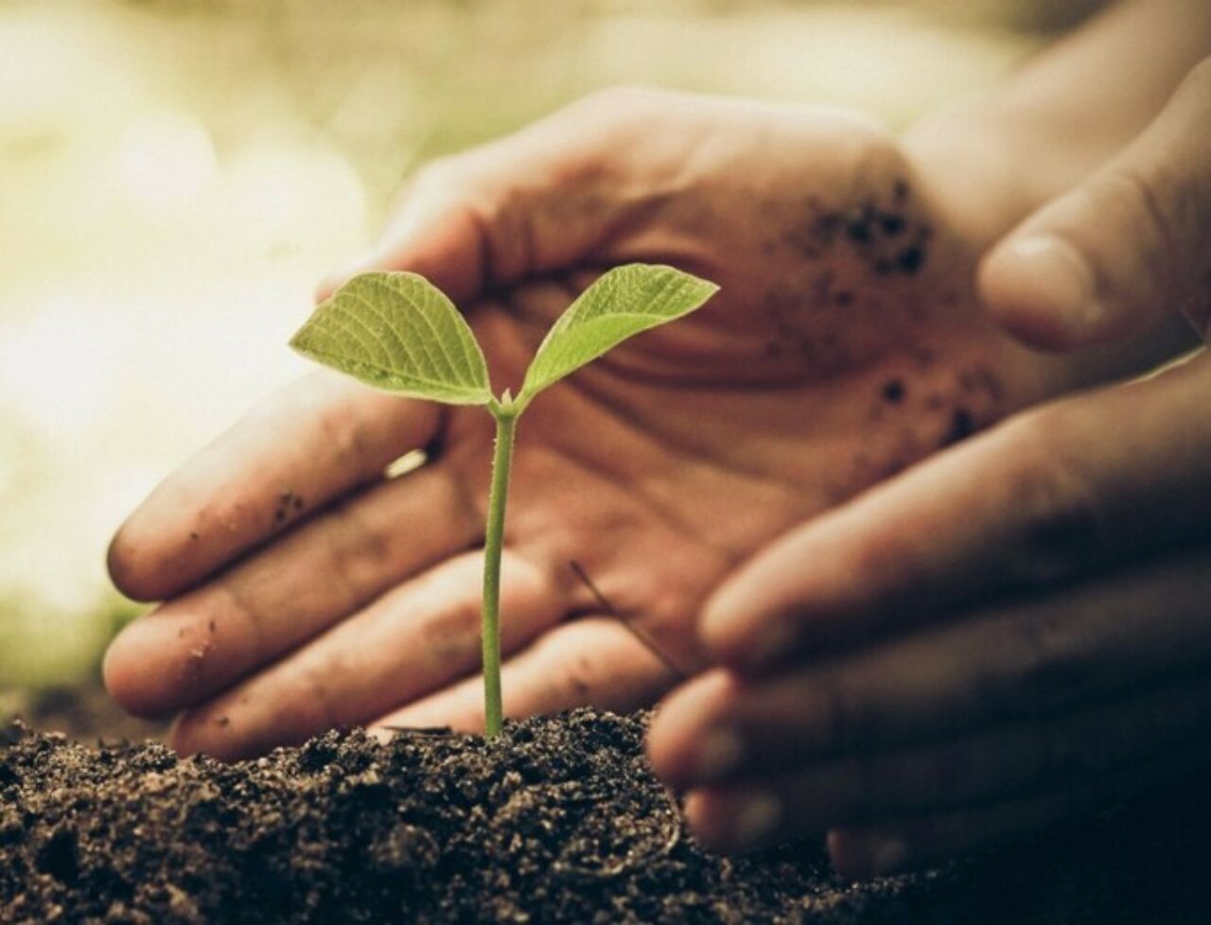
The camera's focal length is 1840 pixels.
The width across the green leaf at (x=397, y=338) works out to 0.020 m.
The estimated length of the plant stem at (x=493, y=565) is 0.060 m.
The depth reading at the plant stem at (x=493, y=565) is 0.327 m.
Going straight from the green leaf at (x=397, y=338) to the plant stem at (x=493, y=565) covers 0.044 m.
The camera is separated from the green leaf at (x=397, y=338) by 0.318 m.
